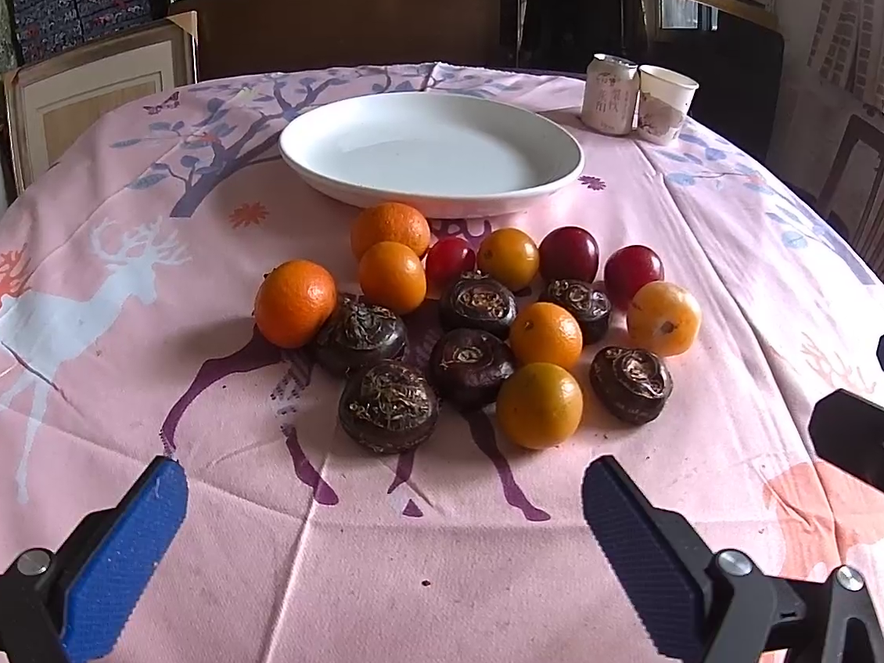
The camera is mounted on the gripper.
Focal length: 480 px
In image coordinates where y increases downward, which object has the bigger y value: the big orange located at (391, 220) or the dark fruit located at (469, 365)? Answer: the dark fruit
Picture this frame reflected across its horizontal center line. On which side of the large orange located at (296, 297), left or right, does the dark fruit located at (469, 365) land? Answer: right
